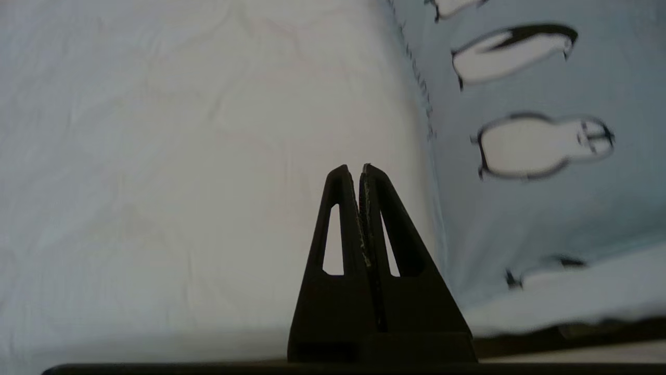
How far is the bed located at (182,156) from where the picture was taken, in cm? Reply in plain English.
The bed located at (182,156) lies at roughly 55.3cm from the camera.
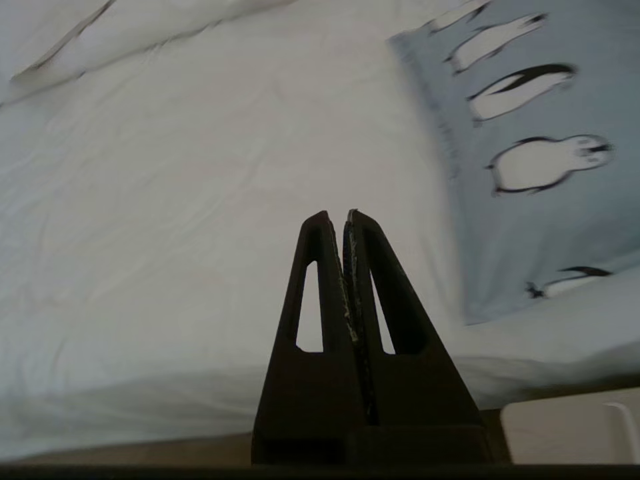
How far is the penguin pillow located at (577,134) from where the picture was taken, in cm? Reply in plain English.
The penguin pillow located at (577,134) lies at roughly 46.3cm from the camera.
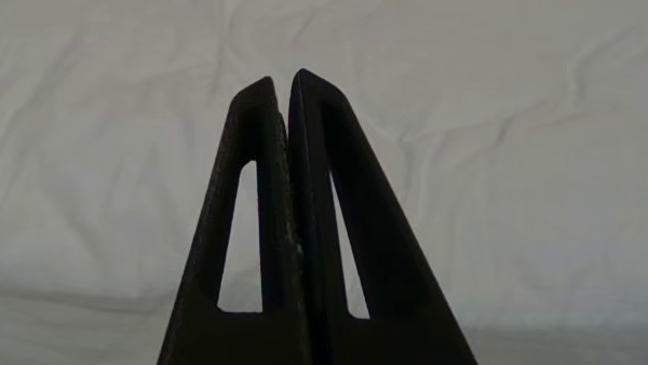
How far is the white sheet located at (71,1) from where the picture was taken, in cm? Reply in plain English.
The white sheet located at (71,1) lies at roughly 59.1cm from the camera.
